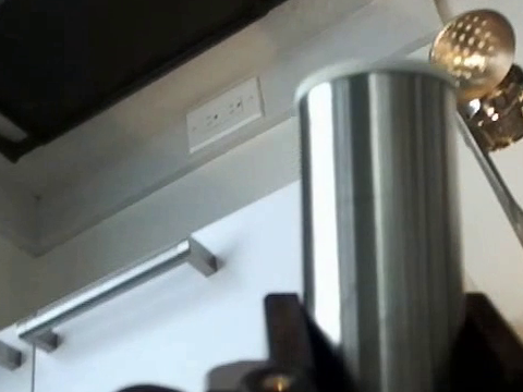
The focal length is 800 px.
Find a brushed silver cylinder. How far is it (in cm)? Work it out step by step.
Position in the image: (380, 188)
Endpoints: (302, 280), (463, 272)
Size in pixels = √((463 - 302)² + (280 - 272)²) = 161 px
Actual size ≈ 3.0 cm
Depth = focal length × actual size / size in pixels = 800 × 3.0 / 161 = 14.9 cm
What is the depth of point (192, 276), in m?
0.600
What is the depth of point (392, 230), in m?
0.147
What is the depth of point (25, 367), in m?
0.659
